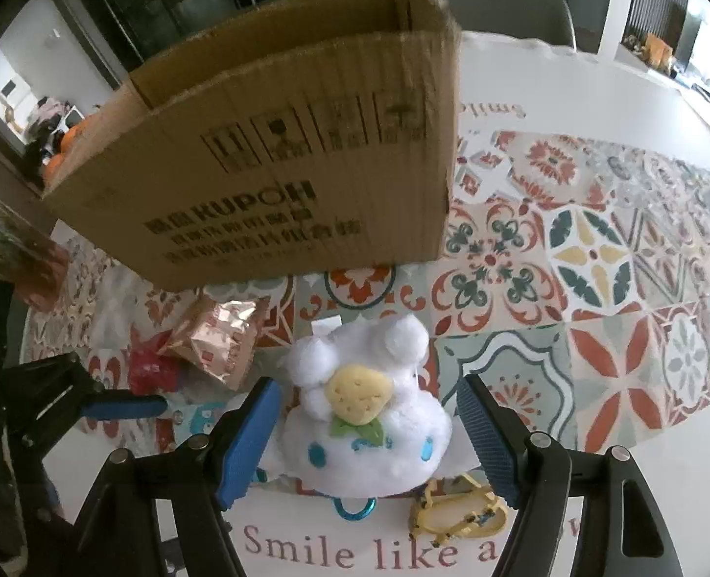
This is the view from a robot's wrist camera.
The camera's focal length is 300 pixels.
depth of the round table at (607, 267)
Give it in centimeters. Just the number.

17.2

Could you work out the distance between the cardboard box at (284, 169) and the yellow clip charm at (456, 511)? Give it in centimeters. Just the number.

20.2

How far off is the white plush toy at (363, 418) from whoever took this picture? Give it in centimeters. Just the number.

11.7

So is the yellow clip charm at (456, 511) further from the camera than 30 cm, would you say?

No

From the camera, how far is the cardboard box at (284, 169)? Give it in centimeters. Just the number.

11.3

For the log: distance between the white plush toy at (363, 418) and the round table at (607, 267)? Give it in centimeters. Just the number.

21.1

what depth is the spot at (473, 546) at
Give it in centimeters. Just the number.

12.4

